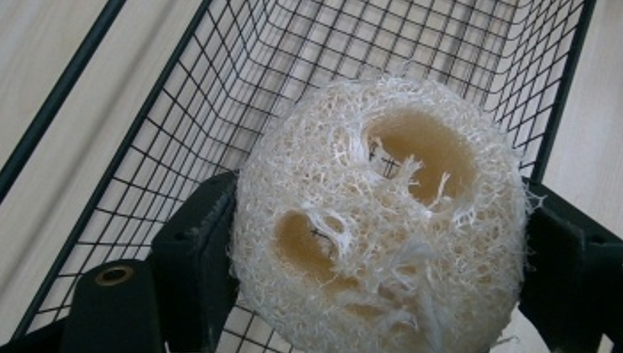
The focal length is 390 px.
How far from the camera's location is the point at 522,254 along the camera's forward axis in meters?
0.075

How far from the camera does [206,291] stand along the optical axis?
71mm

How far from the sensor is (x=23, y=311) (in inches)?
8.18

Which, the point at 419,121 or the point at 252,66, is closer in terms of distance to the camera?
the point at 419,121

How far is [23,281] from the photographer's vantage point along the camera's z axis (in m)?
0.210

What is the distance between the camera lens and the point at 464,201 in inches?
2.90

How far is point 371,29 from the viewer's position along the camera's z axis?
9.38 inches

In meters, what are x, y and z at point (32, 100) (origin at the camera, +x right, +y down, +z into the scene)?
(-0.159, -0.044, 0.229)

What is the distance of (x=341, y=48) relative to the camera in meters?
0.236

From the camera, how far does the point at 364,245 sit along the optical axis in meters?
0.072

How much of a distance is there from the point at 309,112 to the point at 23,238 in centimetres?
20.9

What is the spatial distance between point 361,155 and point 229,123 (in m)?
0.161

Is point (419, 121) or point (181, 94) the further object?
point (181, 94)

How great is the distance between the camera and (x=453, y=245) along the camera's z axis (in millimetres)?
70

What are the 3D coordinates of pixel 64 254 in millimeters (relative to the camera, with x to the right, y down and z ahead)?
(-86, 27, 139)

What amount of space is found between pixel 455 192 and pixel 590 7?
0.446ft

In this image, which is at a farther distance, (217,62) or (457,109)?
(217,62)

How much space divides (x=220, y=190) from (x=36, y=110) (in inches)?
7.92

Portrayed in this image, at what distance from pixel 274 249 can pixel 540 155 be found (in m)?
0.119

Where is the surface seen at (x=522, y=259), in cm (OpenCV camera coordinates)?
(4.2, 1.7, 7.5)

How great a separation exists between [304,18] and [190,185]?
123 mm
